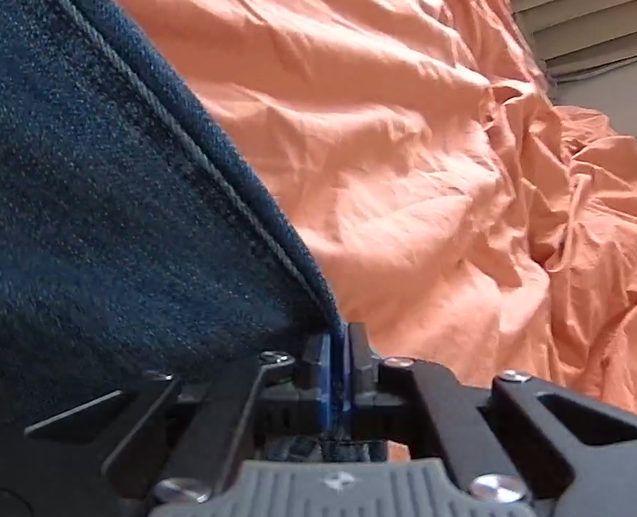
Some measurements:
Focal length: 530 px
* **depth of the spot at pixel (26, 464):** 5.9 cm.
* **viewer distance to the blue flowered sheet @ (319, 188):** No blue flowered sheet in view.
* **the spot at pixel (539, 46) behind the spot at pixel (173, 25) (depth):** 121.0 cm.
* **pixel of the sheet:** (348, 49)
